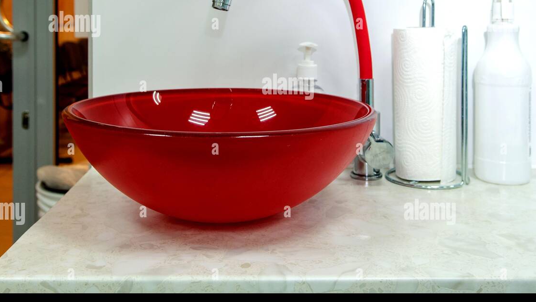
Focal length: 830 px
The paper towel roll at 425,103 width in m?
=> I'd put it at 0.10 m.
In the real world, how long is the paper towel roll at 425,103 in m?
=> Probably 0.23 m.
Which is further into the scene, the spray bottle nozzle at 502,2 or the red bowl sink at 219,149?
=> The spray bottle nozzle is more distant.
What distance is there between the paper towel roll at 425,103 and the chrome paper towel holder at 462,120 in m?
=> Roughly 0.08 m.
